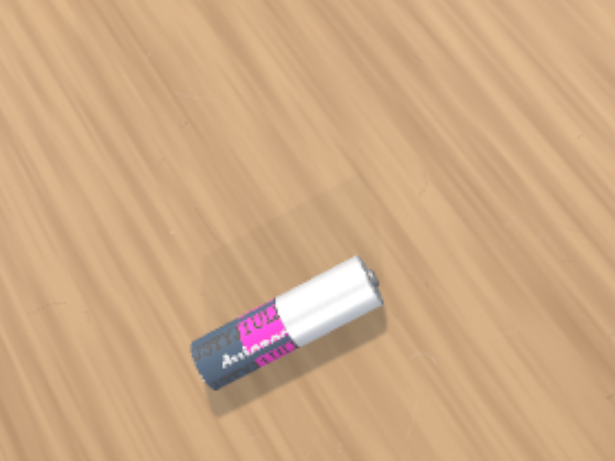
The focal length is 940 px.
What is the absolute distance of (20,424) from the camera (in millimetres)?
268

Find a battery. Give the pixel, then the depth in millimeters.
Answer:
[287, 323], 238 millimeters

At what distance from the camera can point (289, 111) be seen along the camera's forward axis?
0.887ft

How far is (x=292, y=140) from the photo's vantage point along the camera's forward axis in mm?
268

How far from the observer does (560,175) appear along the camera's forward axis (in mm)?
242
